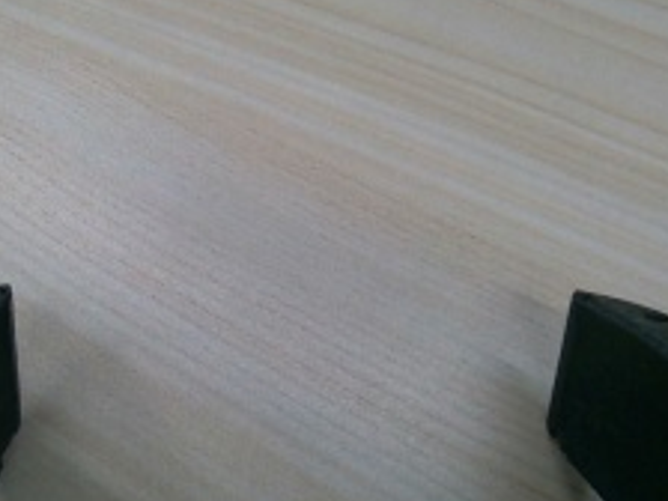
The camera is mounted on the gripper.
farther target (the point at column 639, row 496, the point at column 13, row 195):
The point at column 13, row 195
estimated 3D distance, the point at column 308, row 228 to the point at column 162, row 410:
0.043 metres
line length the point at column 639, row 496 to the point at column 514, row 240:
0.055 metres
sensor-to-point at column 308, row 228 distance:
0.121 metres
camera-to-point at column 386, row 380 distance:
0.109 metres
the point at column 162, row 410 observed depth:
0.099 metres
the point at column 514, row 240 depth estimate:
0.127 metres
